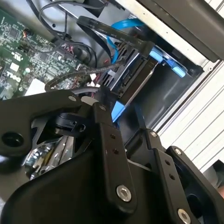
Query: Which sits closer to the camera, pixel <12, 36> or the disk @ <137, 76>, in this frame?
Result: The disk @ <137, 76>
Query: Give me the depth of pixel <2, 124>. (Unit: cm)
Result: 7.0 centimetres
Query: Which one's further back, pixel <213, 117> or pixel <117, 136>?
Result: Pixel <213, 117>
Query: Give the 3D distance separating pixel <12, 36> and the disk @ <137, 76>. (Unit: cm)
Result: 23.9 centimetres
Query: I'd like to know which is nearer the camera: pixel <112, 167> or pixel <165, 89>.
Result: Pixel <112, 167>
